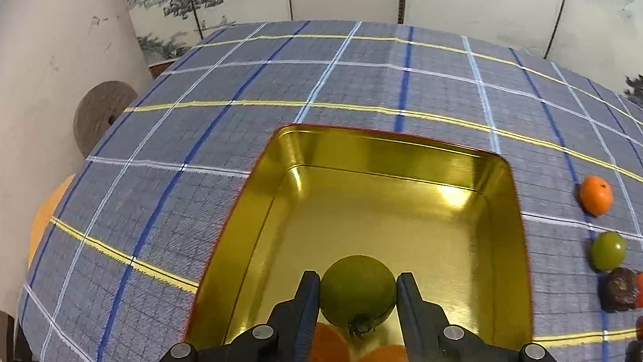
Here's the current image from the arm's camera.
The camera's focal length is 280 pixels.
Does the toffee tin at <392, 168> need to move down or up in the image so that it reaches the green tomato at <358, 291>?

down

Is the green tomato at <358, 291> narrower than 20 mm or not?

no

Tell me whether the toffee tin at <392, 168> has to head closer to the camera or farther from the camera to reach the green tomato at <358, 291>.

closer

